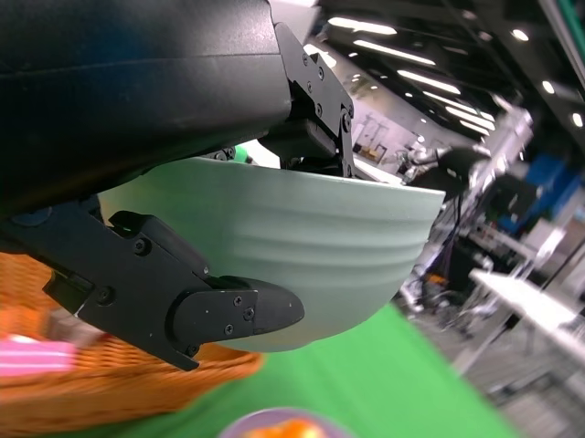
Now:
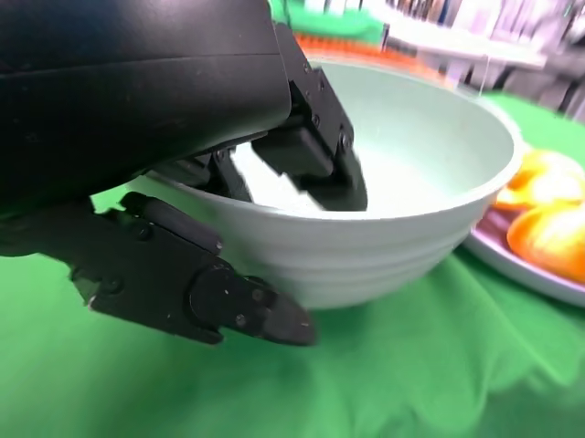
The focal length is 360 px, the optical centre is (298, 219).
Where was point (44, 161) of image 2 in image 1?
on the gripper
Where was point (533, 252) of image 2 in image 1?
out of view
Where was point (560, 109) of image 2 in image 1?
hidden
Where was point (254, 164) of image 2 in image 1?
out of view
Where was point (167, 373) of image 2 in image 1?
out of view
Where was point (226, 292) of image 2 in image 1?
on the gripper
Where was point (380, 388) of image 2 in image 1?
out of view
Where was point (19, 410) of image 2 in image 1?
out of view
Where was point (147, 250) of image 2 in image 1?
on the gripper
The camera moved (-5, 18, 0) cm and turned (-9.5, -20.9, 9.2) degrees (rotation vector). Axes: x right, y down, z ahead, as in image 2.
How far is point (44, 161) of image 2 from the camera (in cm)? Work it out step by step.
Match in image 1: it moves with the camera, so can't triangulate
Depth by eye ≈ 6.3 cm
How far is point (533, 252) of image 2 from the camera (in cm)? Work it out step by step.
Match in image 1: out of view, so can't triangulate
Depth by eye ≈ 23.6 cm
